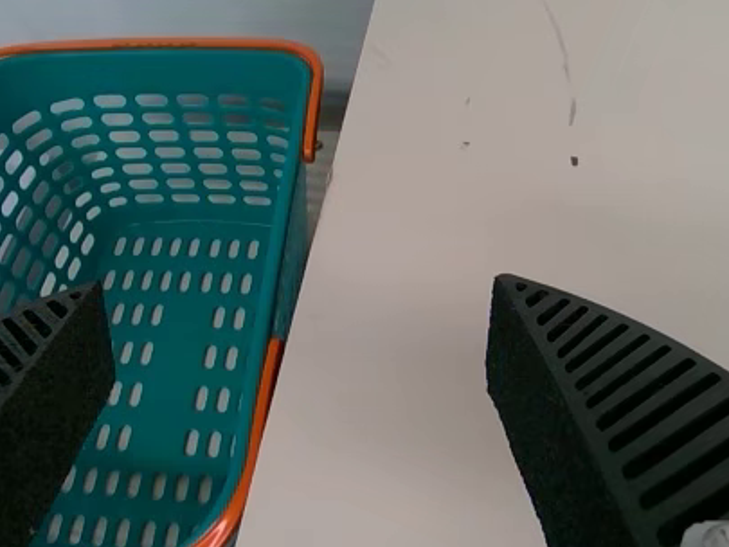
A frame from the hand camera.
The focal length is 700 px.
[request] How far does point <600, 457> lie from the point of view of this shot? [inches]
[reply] It's roughly 3.4 inches from the lens.
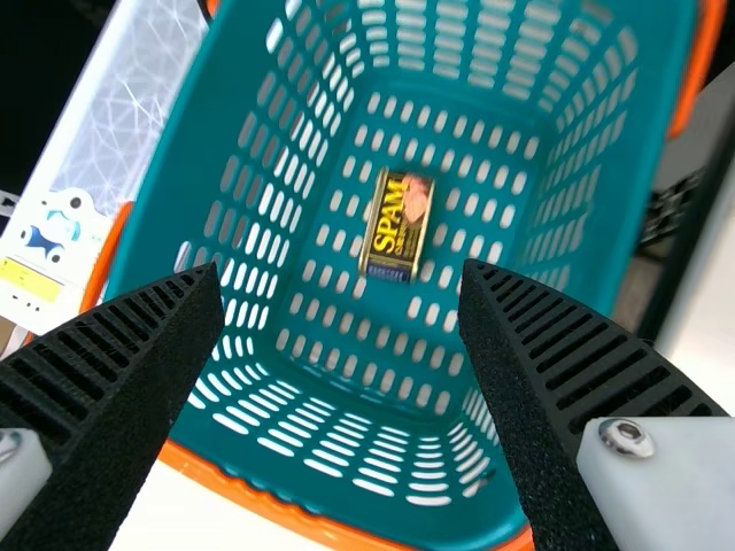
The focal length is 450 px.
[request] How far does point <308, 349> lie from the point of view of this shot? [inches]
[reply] It's roughly 17.2 inches from the lens.
